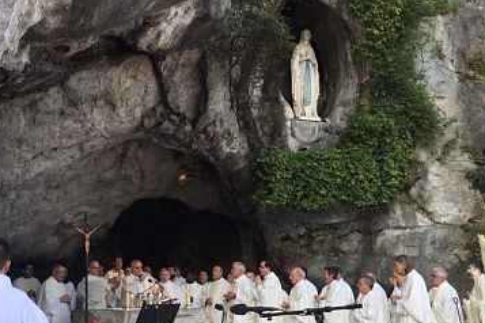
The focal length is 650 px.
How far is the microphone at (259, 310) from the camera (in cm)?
489.1
